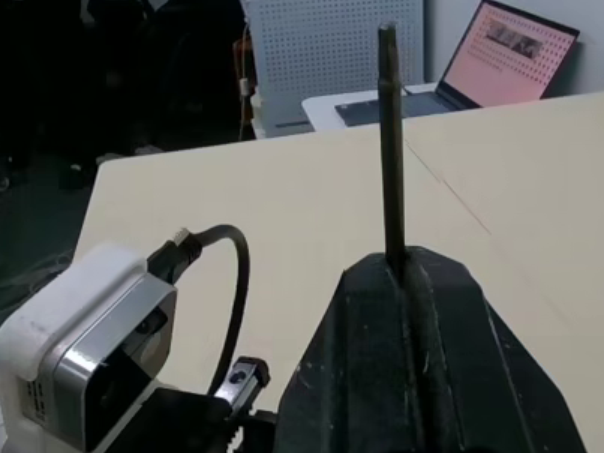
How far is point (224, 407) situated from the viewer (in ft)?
0.673

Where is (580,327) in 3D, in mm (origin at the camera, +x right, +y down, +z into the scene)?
(204, 74, 421)

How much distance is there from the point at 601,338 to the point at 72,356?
0.376 metres

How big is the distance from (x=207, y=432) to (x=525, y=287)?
0.344 metres

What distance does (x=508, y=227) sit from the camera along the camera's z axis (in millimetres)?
543

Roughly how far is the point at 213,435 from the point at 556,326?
1.029 ft

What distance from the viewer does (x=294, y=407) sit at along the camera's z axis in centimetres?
6.5

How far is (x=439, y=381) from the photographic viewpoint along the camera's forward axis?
2.53 inches

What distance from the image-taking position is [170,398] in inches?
8.32

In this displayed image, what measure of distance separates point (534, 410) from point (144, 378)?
162mm

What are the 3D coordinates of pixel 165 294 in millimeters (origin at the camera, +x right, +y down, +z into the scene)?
(-41, 21, 182)

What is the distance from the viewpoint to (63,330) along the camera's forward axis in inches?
6.32

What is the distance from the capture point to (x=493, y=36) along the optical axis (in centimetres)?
105.9

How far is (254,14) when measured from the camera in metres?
1.289

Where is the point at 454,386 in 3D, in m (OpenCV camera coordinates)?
(0.016, 0.017, 0.063)

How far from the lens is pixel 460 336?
2.69 inches

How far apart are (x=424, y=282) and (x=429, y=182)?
22.34 inches
